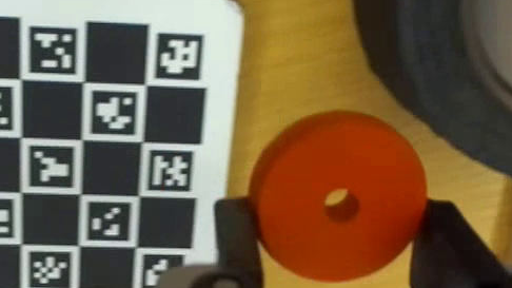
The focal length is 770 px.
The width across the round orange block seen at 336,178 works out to 35 mm.
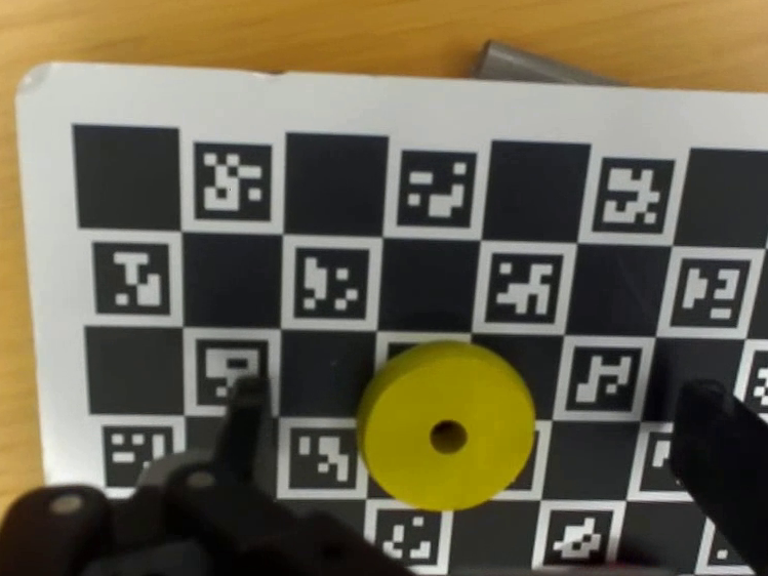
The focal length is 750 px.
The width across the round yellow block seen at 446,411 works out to 36 mm.
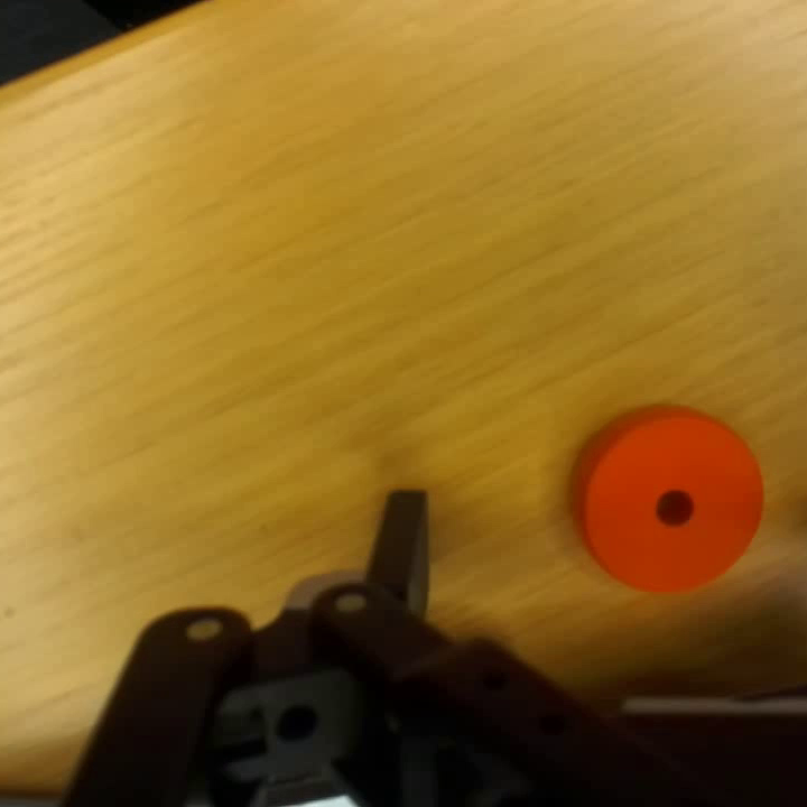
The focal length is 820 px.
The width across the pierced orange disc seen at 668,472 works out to 36 mm.
